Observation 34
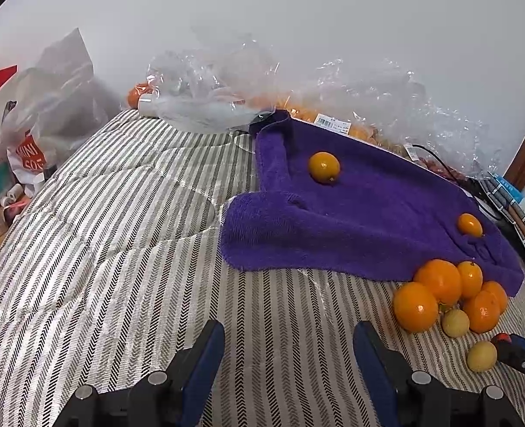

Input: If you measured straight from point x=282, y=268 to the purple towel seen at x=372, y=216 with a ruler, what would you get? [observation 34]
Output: 127 millimetres.
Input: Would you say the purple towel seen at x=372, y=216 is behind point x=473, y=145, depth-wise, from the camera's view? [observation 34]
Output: Nope.
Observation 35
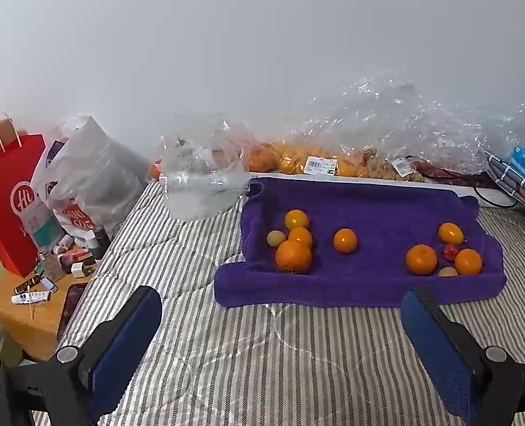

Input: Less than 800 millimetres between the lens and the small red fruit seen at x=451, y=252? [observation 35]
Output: Yep.
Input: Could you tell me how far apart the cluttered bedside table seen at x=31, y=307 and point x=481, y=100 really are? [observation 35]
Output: 1098 millimetres.
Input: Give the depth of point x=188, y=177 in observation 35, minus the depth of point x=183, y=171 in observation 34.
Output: 197 millimetres.
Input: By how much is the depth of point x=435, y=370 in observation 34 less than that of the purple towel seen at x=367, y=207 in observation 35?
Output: 346 millimetres.
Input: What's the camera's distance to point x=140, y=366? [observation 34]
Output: 103 millimetres.
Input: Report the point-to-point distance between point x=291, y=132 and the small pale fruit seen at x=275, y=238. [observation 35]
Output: 278 millimetres.
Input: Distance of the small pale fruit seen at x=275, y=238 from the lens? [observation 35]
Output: 400 millimetres.
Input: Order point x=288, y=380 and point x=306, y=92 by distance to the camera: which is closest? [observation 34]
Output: Point x=288, y=380.
